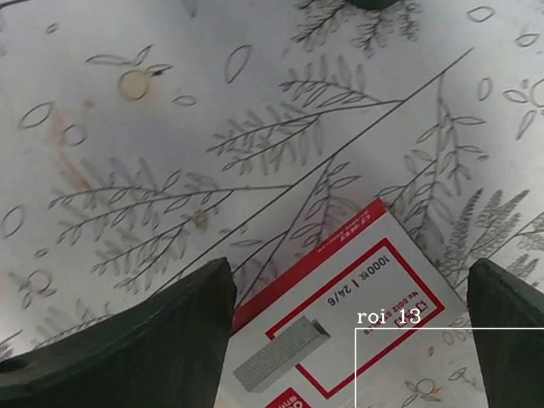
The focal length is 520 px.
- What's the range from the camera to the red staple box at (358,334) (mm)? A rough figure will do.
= 153
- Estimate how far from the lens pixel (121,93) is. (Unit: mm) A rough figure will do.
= 153
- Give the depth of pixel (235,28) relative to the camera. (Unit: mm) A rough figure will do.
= 146
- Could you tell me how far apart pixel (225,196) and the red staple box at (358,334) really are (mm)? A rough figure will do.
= 56
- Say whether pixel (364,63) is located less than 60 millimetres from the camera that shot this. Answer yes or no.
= No
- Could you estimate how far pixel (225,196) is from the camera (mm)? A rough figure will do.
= 156
